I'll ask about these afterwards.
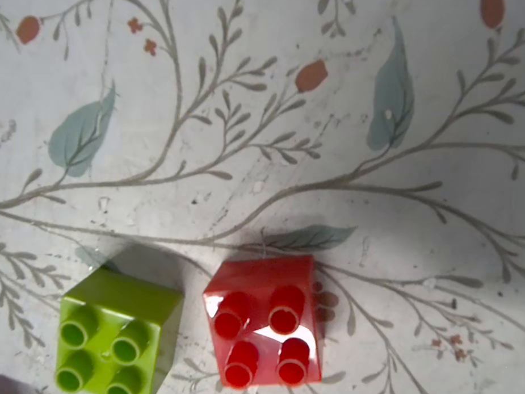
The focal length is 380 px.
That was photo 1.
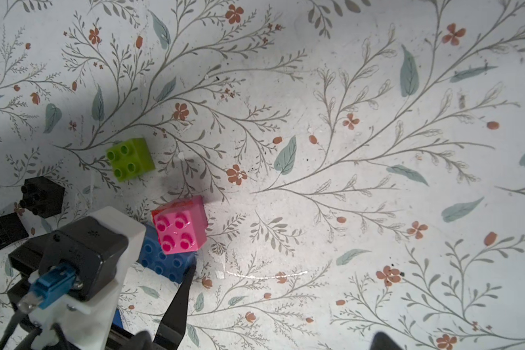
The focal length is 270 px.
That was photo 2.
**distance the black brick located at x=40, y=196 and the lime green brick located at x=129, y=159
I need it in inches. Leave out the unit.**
4.6

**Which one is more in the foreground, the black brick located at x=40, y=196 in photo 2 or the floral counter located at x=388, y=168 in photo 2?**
floral counter

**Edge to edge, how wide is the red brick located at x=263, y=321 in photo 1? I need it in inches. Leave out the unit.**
1.2

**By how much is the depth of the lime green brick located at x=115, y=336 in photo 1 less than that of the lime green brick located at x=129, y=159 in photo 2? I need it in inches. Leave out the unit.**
5.3

